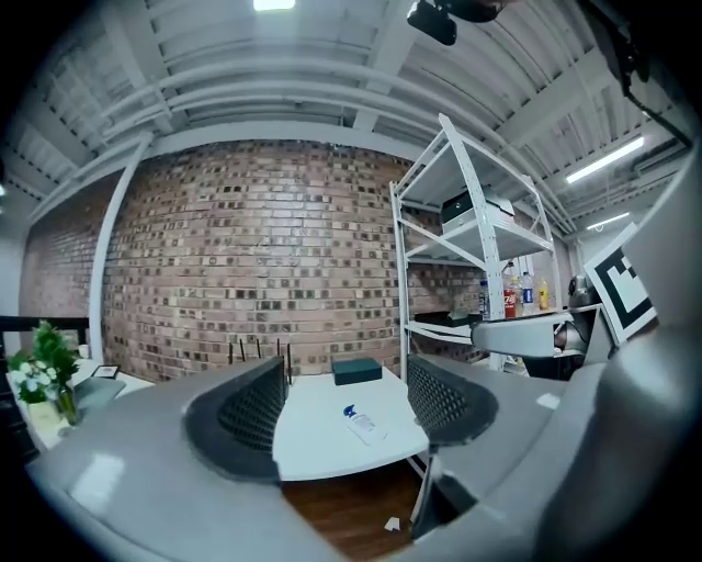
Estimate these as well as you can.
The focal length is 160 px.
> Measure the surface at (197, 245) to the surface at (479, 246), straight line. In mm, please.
1591
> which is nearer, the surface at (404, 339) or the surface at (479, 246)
surface at (479, 246)
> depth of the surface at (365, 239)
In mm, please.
1029
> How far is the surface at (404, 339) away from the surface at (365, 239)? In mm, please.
657
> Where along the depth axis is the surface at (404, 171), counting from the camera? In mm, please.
1233
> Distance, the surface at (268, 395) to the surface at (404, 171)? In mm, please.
1588
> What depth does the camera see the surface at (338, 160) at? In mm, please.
1080
